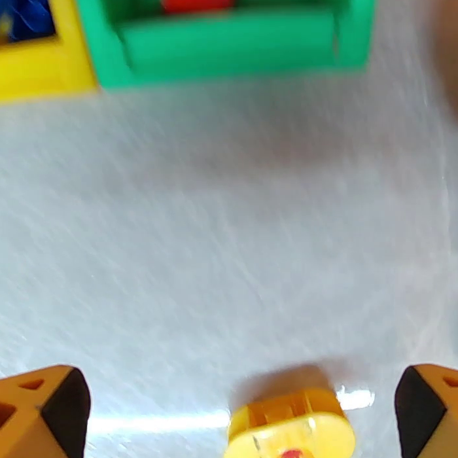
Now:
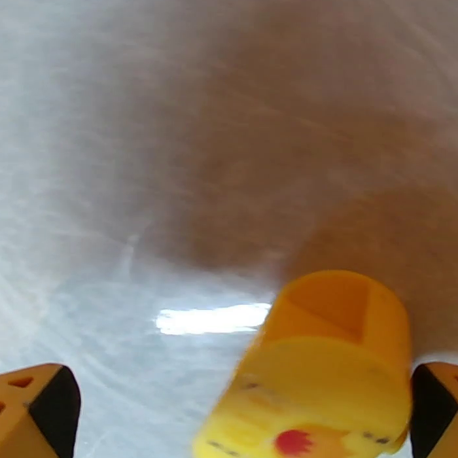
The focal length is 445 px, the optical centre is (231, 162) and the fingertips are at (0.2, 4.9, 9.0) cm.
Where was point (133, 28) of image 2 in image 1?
[110, 252]
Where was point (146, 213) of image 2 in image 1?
[108, 344]
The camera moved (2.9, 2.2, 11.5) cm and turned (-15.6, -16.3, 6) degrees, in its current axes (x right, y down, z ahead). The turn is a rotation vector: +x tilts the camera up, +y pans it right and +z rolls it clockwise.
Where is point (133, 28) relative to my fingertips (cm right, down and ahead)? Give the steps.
Same point in image 1: (110, 252)
Lens distortion: small
With the camera's turn undone = (110, 252) rotated by (15.6, 16.3, -6) degrees = (244, 133)
Shift in x = 244 - 133 = 111 px
Pixels from centre = 244 - 231 = 13 px
Depth = (focal length * move right - pixels from centre * move ahead) / shift = (445 * 2.9 - 13 * 11.5) / 111 = (1290.5 - 149.5) / 111 = 1141 / 111 = 10.3 cm
Right of the camera: about -2.4 cm
Down from the camera: about -3.3 cm
Offset = (right, down, depth) - fingertips = (-2.4, -3.3, 10.3) - (0.2, 4.9, 9.0) = (-2.6, -8.2, 1.3) cm
Is that point where the fingertips would close? no
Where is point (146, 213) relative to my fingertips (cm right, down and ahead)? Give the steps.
Same point in image 1: (108, 344)
Lens distortion: too large to triangulate
Depth by eye: about 11.8 cm
Right of the camera = (x - centre x) * depth / focal length = (146 - 231) * 11.8 / 445 = -2.3 cm
Down from the camera = (y - centre y) * depth / focal length = (213 - 162) * 11.8 / 445 = 1.4 cm
Offset = (right, down, depth) - fingertips = (-2.3, 1.4, 11.8) - (0.2, 4.9, 9.0) = (-2.5, -3.5, 2.8) cm
Is that point where the fingertips would close? no
